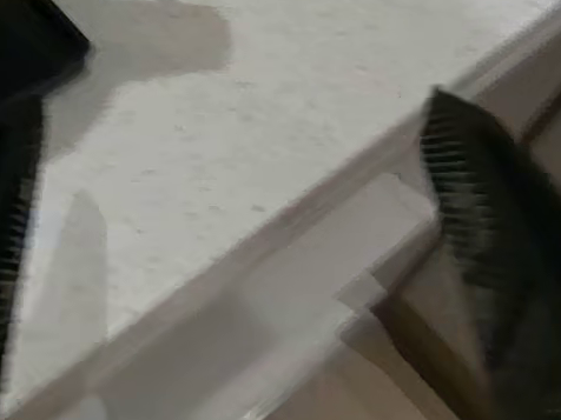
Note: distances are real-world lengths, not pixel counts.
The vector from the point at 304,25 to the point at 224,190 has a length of 4 in.
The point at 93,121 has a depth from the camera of 12 in.
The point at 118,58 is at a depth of 13 in.
